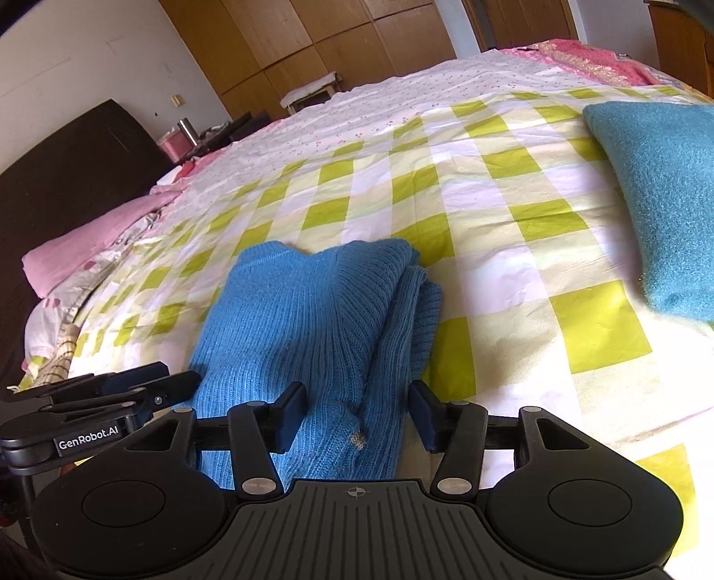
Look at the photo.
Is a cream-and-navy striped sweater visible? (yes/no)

No

Can the camera see the sweater right now? (yes/no)

Yes

